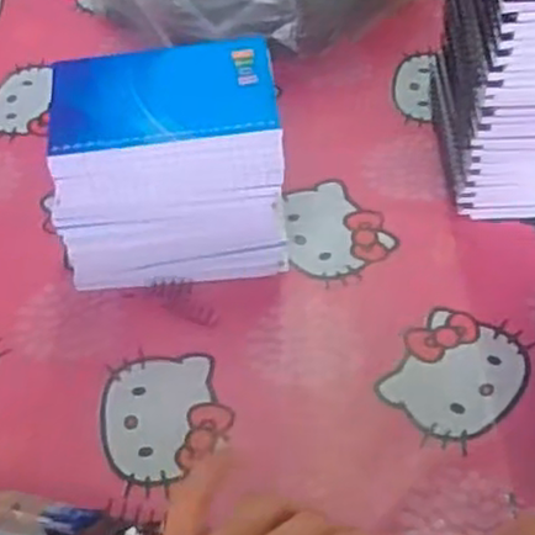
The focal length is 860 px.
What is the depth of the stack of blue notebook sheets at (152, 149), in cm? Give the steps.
Opposite edges: (167, 47), (167, 283)
Physical span ≈ 14.7 cm
Apparent span = 283 − 47 = 236 px
Distance = focal length × physical span / apparent span = 860 × 14.7 / 236 = 53.6 cm
